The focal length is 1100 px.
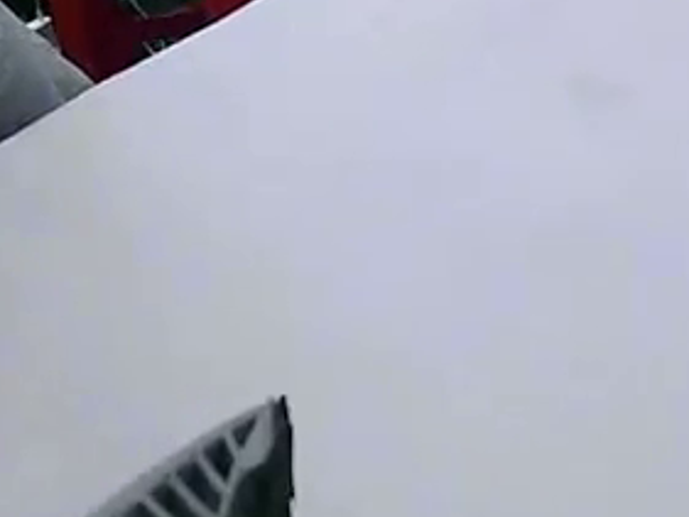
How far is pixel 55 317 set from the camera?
0.340m

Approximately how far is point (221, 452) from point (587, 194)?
25.8 cm

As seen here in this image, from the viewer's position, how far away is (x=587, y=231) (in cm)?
33.6

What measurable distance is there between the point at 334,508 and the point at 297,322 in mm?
66

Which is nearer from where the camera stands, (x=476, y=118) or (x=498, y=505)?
(x=498, y=505)

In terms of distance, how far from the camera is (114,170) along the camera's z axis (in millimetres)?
395

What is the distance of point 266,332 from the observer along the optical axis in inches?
12.68

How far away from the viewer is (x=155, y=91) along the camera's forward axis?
1.416ft

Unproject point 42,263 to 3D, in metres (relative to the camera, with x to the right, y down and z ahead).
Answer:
(-0.097, 0.001, 0.361)

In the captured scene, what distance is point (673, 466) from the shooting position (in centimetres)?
26.8

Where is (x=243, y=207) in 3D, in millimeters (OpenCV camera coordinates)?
(-33, -17, 369)

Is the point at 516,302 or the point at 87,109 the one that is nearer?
the point at 516,302

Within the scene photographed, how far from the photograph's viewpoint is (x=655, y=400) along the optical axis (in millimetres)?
284

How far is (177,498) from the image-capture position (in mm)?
101

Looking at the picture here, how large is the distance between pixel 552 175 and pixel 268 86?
0.124 metres

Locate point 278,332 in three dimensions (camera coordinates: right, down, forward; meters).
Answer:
(-0.019, 0.021, 0.321)

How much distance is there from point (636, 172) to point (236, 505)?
277 millimetres

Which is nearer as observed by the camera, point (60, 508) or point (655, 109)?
point (60, 508)

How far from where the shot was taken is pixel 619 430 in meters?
0.279

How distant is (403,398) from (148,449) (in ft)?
0.224
